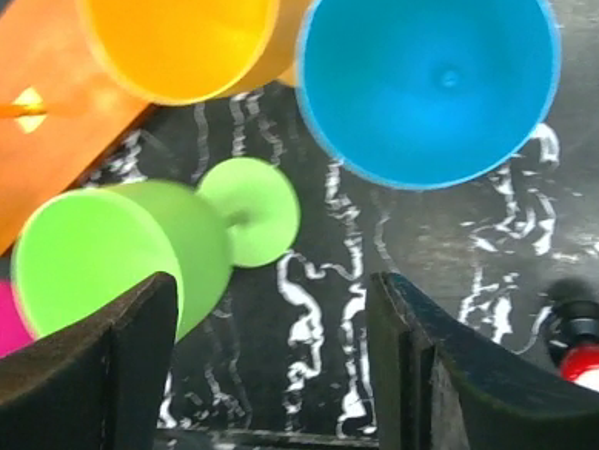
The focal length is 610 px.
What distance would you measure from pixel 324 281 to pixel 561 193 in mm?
156

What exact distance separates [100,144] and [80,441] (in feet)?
1.188

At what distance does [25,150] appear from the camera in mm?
431

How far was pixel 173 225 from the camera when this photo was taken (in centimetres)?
25.1

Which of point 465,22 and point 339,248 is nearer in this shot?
point 465,22

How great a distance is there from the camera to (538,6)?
0.186 metres

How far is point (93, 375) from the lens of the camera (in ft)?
0.275

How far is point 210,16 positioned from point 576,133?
0.685 feet

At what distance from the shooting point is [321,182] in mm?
388

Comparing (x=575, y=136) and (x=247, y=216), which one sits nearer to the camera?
(x=575, y=136)

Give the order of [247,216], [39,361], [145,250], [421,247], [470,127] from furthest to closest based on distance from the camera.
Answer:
[247,216] > [421,247] > [145,250] > [470,127] > [39,361]

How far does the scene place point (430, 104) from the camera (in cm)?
29.4

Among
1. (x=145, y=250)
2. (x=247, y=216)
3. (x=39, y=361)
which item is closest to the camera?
(x=39, y=361)

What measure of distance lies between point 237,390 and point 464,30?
11.64 inches

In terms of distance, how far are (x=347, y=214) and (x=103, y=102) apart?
178 millimetres

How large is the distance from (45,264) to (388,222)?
0.201 m

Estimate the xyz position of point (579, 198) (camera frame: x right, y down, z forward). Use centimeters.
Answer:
(15.9, -1.5, 34.2)

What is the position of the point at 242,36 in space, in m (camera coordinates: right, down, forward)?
(-0.029, -0.097, 0.309)

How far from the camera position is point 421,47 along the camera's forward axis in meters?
0.284

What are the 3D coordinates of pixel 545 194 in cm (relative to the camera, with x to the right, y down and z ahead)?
(14.2, -1.7, 34.7)

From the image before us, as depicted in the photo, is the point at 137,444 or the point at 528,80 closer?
the point at 137,444

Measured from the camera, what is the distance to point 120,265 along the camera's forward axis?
31.0cm

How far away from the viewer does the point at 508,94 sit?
0.779ft
